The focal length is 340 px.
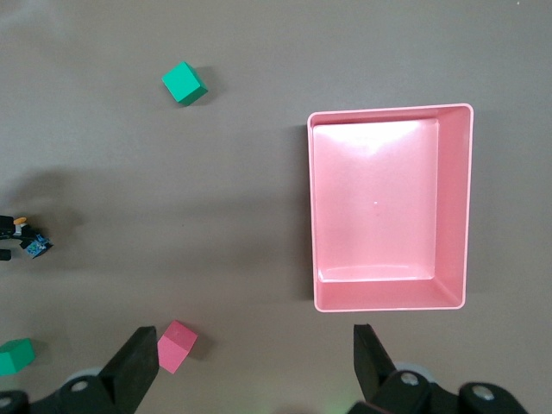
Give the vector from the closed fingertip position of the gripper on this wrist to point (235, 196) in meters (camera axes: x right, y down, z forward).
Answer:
(-0.069, -0.083, 0.469)

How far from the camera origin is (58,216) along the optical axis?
0.666 m

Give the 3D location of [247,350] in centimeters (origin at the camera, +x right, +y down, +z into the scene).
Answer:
(-6.2, 29.6, 69.1)

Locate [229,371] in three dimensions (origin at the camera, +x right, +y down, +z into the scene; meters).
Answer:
(-0.102, 0.345, 0.704)

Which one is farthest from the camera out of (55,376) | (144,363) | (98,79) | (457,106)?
(55,376)

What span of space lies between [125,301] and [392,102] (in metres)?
0.652

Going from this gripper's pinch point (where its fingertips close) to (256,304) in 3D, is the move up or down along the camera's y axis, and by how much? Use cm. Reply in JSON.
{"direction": "down", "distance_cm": 13.4}

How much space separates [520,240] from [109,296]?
814 mm

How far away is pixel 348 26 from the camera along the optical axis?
56.4 centimetres

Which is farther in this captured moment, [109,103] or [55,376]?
[55,376]

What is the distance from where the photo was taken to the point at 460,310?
64.3 centimetres

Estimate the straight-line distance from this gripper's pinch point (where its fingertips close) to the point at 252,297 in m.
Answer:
0.520

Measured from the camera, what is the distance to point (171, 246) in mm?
661

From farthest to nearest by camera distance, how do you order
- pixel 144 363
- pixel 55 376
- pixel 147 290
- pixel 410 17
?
1. pixel 55 376
2. pixel 147 290
3. pixel 410 17
4. pixel 144 363

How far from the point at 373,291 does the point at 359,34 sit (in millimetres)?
452

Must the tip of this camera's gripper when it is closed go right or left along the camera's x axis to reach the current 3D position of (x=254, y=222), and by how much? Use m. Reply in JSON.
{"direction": "left", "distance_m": 0.033}

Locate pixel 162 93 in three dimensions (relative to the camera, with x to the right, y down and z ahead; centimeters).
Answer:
(-21.1, -21.0, 60.7)

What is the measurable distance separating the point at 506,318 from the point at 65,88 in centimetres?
94.7

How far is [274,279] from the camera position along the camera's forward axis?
658 millimetres

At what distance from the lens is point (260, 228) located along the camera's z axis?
641 millimetres

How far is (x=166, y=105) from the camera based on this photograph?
611mm

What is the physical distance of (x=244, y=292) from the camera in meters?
0.668

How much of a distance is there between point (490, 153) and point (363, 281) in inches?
12.73

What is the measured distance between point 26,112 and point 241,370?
26.21 inches

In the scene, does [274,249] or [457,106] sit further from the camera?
[274,249]

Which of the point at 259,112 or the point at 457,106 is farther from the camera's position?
the point at 259,112

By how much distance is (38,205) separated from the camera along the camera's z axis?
665 mm
